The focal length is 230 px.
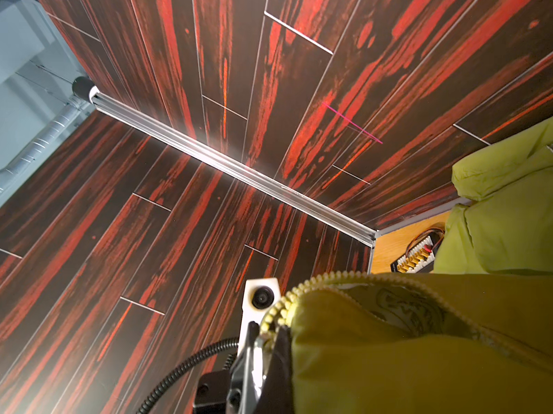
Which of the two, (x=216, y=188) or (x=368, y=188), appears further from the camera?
(x=216, y=188)

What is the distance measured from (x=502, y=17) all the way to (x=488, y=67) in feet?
0.183

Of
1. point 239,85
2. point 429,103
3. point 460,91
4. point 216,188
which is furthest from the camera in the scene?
point 216,188

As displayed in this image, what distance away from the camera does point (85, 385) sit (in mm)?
524

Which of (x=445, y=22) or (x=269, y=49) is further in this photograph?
(x=269, y=49)

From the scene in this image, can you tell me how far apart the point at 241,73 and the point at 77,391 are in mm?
696

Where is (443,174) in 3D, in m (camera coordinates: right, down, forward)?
(0.346, -0.063, 0.458)

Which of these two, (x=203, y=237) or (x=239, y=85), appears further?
(x=203, y=237)

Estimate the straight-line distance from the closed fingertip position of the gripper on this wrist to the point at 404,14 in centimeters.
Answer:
35.1

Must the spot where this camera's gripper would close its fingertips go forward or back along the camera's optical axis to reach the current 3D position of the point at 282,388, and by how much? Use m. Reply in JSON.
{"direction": "back", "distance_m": 0.030}

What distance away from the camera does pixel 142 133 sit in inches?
28.46

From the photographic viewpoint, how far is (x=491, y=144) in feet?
1.198

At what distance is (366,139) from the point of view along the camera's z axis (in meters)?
0.452

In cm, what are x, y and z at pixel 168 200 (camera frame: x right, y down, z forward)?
(-30.5, -1.8, 68.1)

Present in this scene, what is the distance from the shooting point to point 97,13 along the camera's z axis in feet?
1.478

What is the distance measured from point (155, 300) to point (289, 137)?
19.70 inches

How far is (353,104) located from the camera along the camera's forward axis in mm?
395

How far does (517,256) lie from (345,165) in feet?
1.104

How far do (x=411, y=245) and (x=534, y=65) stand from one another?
37.2 centimetres

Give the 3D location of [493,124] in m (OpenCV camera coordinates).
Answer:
(0.336, -0.121, 0.337)

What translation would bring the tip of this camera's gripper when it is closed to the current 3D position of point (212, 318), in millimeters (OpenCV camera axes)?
(-170, 223, 525)

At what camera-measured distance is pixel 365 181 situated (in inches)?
22.35

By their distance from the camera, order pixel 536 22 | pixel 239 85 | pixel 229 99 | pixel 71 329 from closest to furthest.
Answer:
1. pixel 536 22
2. pixel 239 85
3. pixel 229 99
4. pixel 71 329

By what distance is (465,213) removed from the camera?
349 mm

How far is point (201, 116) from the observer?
600mm

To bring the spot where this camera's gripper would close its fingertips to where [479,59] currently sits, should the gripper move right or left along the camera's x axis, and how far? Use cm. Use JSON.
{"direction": "right", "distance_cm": 25.2}
